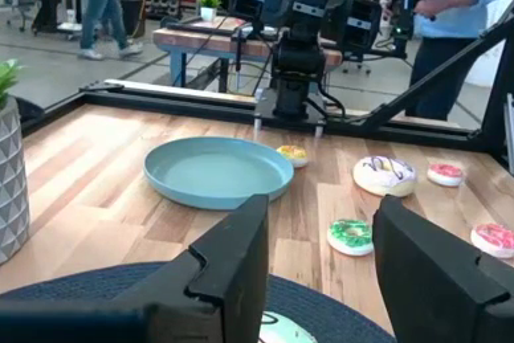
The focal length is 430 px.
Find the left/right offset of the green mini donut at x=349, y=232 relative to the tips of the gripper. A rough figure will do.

5 cm right

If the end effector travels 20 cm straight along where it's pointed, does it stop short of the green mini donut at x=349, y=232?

yes

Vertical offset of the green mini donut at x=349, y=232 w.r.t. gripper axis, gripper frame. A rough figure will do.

18 cm down

